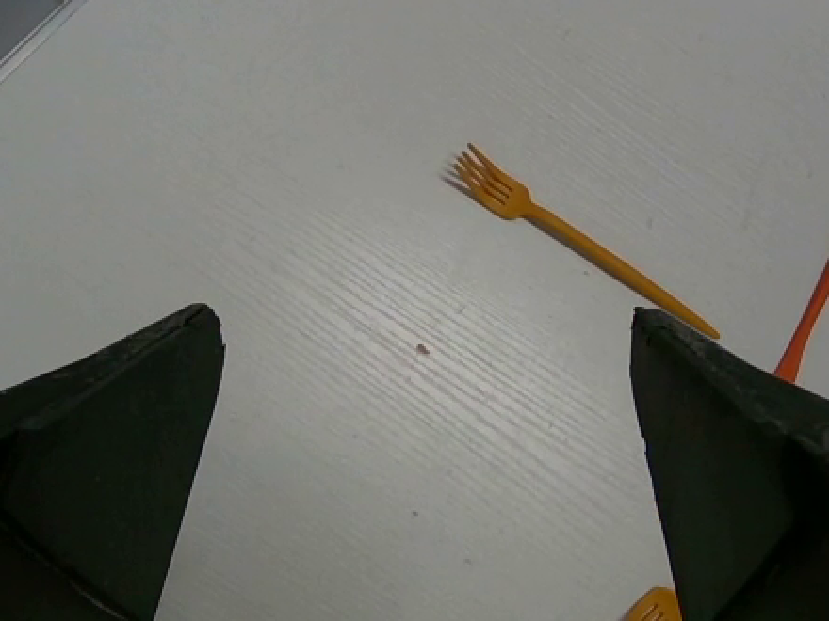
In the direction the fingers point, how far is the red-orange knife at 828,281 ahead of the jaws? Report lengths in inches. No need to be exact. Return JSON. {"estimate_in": 7}
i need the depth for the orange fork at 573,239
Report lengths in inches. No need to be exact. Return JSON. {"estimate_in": 16}
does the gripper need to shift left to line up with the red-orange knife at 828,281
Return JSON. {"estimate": false}
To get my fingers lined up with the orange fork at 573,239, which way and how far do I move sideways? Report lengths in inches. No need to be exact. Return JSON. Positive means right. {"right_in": 3}
